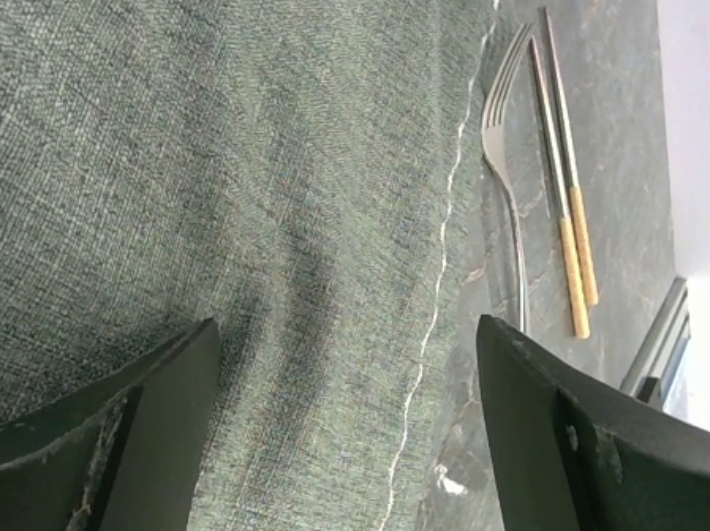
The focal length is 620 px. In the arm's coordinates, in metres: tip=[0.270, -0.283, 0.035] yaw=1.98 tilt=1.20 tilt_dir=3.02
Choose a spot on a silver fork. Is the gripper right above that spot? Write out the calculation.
Silver fork: at (494, 109)
Where the gripper would land: (255, 332)
Gap right in the image ≈ 0.151 m
Gap up in the image ≈ 0.096 m
Image right, in the arm's axes = (cos(yaw), sin(yaw)) = (cos(1.98), sin(1.98)) = (-0.398, 0.917)
Image up, in the arm's axes = (-sin(yaw), cos(yaw)) = (-0.917, -0.398)
Move = gap right * image right + gap up * image up = 0.151 * (-0.398, 0.917) + 0.096 * (-0.917, -0.398) = (-0.148, 0.100) m
Target = tip + move = (0.270, -0.283) + (-0.148, 0.100) = (0.122, -0.183) m
Distance to move = sqrt((-0.148)^2 + 0.100^2) = 0.179 m
Lined up (within 0.02 m)? 0.179 >= 0.02, so no
